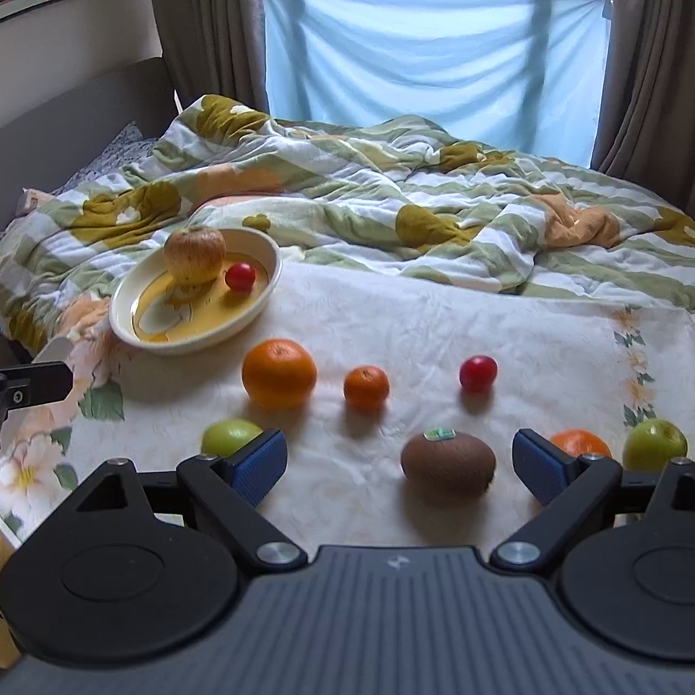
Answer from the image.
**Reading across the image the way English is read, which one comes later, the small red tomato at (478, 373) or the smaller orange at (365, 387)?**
the small red tomato

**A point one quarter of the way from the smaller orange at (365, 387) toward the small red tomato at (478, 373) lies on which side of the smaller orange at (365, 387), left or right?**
right

